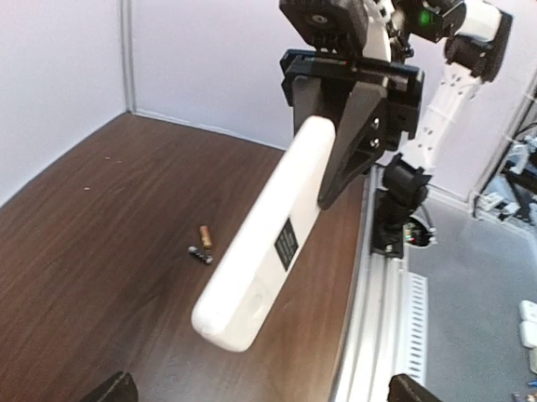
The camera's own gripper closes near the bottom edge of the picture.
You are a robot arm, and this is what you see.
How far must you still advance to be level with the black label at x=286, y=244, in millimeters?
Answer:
Around 74 mm.
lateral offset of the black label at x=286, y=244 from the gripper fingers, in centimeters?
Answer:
1.2 cm to the right.
